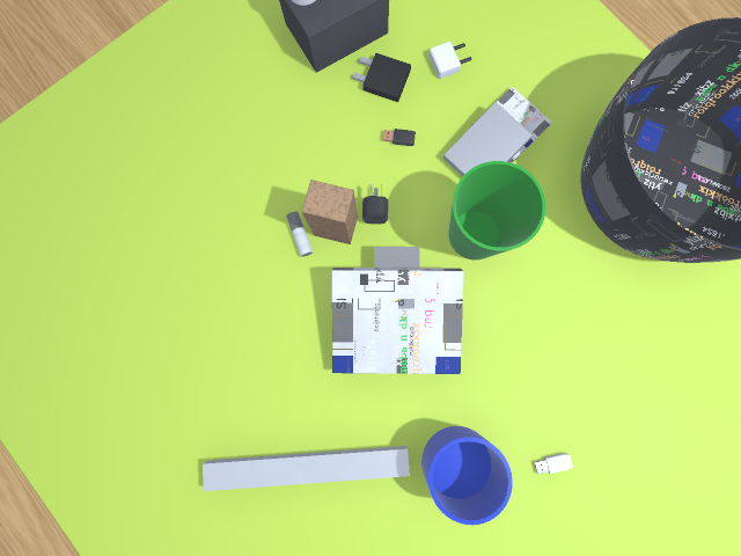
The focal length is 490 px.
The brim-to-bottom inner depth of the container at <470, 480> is 7 centimetres.
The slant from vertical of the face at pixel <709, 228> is 90°.
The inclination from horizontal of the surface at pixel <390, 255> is 0°.
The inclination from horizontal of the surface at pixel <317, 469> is 0°.
